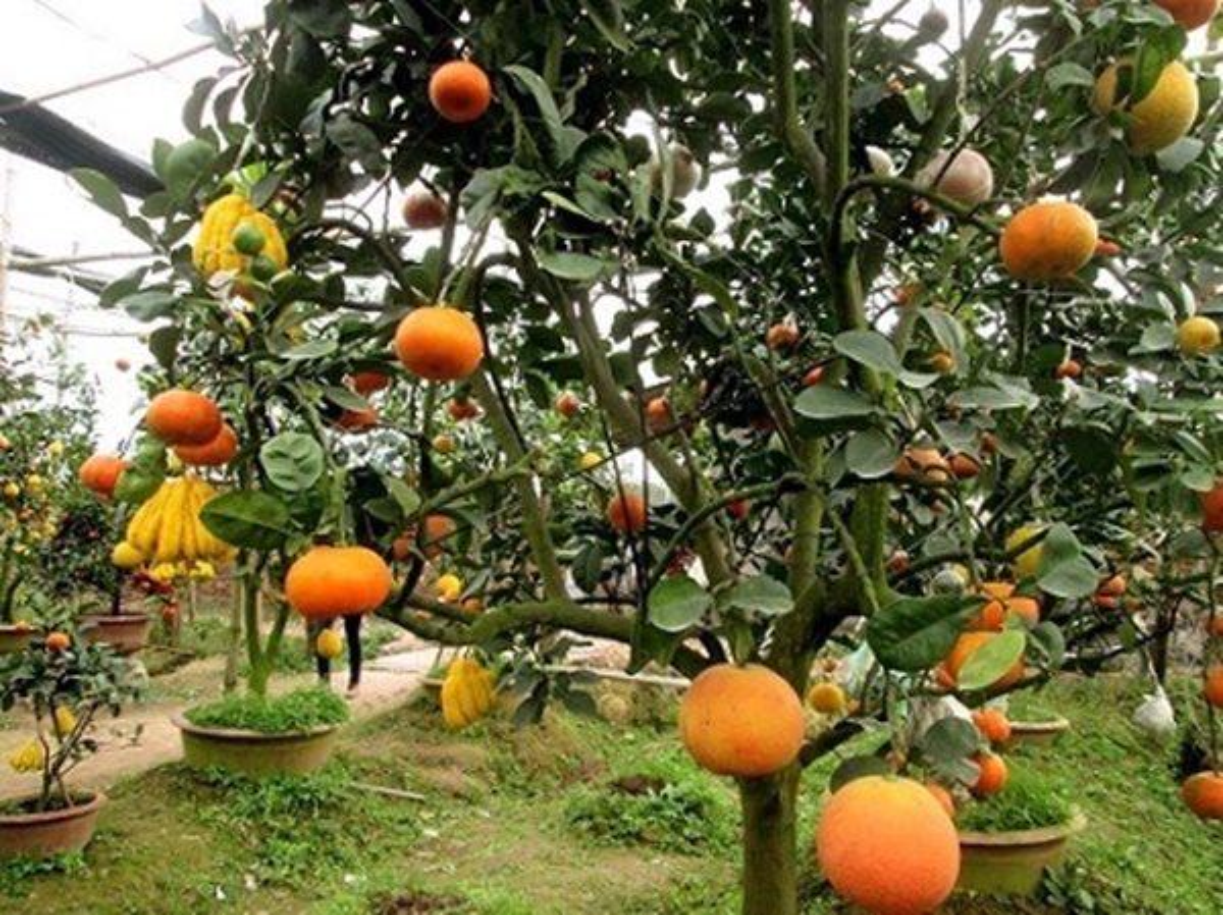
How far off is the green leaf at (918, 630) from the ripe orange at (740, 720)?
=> About 0.18 m
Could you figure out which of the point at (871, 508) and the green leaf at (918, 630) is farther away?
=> The point at (871, 508)
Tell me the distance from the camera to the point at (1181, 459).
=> About 1.47 m
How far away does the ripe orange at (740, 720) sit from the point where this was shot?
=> About 1.38 m
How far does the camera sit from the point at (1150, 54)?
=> About 1.36 m
